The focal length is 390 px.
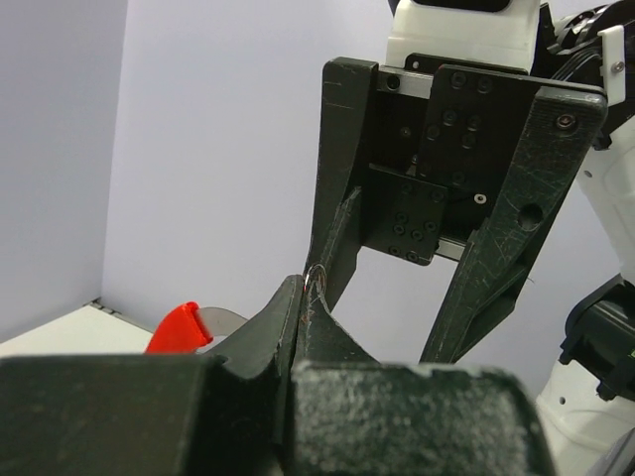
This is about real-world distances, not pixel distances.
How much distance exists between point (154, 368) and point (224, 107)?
0.731 meters

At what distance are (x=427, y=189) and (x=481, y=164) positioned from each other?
0.024m

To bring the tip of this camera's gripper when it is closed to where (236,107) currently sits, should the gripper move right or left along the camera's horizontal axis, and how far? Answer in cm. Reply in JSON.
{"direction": "left", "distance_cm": 13.6}

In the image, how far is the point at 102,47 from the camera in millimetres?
688

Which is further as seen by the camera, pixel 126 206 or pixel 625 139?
pixel 126 206

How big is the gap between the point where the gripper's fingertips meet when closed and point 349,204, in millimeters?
41

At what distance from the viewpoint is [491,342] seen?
2.171 feet

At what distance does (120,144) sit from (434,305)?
680 millimetres

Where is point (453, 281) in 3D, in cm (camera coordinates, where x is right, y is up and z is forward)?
(5.2, -1.5, 14.6)

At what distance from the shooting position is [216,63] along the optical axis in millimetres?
688

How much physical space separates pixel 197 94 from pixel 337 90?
24.88 inches

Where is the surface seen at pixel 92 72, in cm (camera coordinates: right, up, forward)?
(-39.5, 30.1, 68.5)

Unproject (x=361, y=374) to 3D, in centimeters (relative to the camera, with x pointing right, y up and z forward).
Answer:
(0.4, -1.1, 3.3)

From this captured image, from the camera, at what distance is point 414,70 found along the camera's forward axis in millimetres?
157

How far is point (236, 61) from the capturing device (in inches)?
26.63

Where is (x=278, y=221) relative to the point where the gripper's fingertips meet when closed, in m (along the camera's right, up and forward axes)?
(-0.064, 0.056, 0.574)

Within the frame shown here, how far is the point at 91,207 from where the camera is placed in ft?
2.555

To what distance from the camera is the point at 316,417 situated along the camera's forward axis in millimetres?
31

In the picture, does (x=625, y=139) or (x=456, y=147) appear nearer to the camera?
(x=456, y=147)

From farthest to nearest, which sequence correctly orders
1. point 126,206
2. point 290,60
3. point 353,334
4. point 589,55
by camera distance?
point 126,206
point 353,334
point 290,60
point 589,55

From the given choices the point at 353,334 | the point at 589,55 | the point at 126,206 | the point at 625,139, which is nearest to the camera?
the point at 589,55

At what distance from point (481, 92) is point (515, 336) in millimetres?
616

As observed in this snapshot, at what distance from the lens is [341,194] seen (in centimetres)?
16.6

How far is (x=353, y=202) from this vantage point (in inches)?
6.54

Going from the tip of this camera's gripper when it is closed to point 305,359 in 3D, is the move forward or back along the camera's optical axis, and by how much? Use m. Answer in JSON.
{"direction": "back", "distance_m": 0.075}

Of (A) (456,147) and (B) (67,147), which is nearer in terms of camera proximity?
(A) (456,147)
